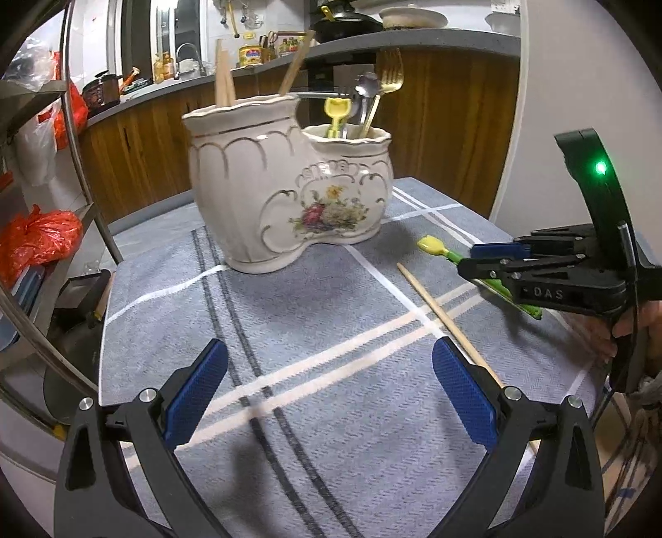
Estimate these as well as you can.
The single wooden chopstick seen at x=439, y=311 and the white two-pot ceramic holder seen at x=265, y=186: distance?
6 inches
whats closer to the camera the cloth-covered table seen at x=290, y=315 or the surface at x=265, y=389
the surface at x=265, y=389
Can you tell me which is farther away, the white two-pot ceramic holder seen at x=265, y=186 or the surface at x=158, y=257?
the surface at x=158, y=257
What's the z-distance of the single wooden chopstick seen at x=439, y=311 from the camera?
7 inches
Work out how far the surface at x=457, y=330 is from the camera's viewpoint.
6 inches
Tell me the distance from the viewpoint to the surface at x=539, y=284.
4 inches
